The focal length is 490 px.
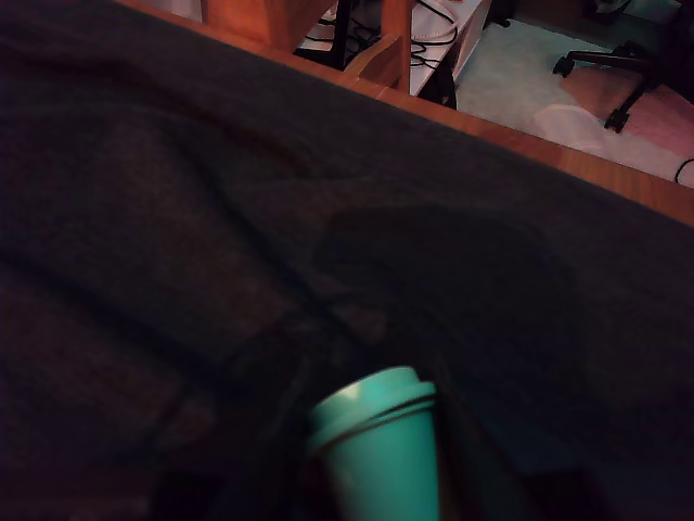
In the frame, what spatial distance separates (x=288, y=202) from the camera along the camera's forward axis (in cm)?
22.7

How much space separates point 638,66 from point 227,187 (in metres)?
1.566

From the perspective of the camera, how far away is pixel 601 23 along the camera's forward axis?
5.478ft

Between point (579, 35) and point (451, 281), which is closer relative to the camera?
point (451, 281)

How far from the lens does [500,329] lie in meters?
0.189

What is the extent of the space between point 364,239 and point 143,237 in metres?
0.092

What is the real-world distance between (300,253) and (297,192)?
40 mm

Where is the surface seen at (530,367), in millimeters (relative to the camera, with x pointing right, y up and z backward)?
(67, -39, -178)

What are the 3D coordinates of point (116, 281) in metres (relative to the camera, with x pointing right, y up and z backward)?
(-0.085, -0.008, -0.184)

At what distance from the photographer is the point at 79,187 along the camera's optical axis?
0.217 metres

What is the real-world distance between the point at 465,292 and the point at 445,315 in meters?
0.016

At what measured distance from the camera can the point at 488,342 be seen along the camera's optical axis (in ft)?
0.603

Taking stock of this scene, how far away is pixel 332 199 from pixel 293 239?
32mm

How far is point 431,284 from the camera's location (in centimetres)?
20.1

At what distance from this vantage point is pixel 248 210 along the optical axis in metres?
0.221

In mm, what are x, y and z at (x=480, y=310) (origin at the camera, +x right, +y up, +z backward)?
(53, -20, -194)

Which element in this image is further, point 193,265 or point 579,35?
point 579,35

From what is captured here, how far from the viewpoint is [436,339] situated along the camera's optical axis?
0.599ft

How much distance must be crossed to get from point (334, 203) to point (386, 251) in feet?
0.120

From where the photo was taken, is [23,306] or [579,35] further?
[579,35]

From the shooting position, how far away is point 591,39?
1690mm
